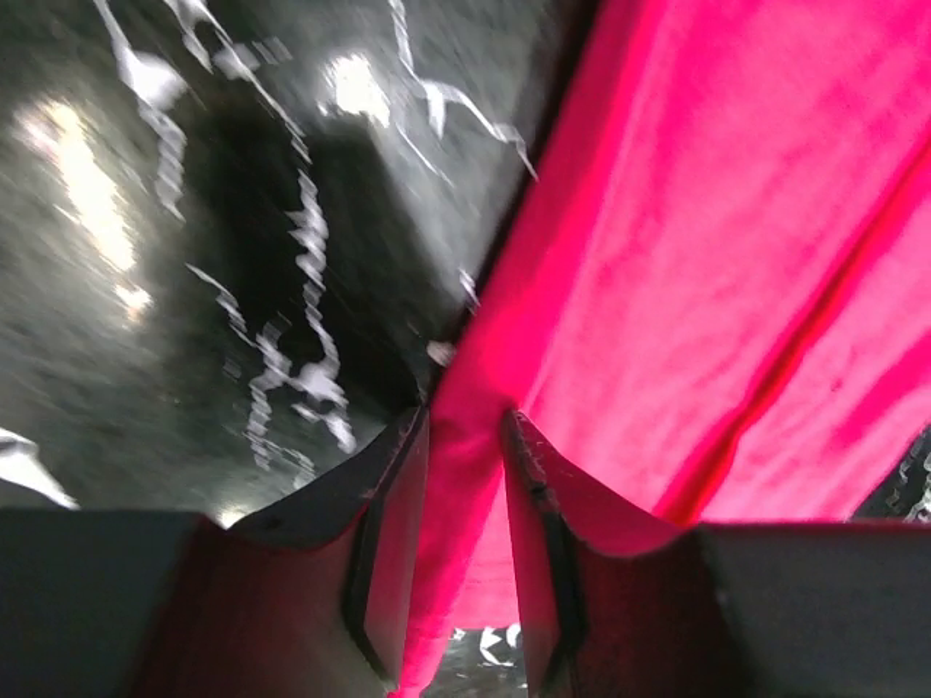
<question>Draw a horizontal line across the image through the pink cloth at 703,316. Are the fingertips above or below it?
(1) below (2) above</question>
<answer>(1)</answer>
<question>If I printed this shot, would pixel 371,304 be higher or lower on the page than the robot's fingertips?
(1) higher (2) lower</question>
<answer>(1)</answer>
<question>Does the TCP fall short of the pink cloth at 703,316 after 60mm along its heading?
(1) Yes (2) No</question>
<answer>(2)</answer>
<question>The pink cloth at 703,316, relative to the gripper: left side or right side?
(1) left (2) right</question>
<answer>(2)</answer>
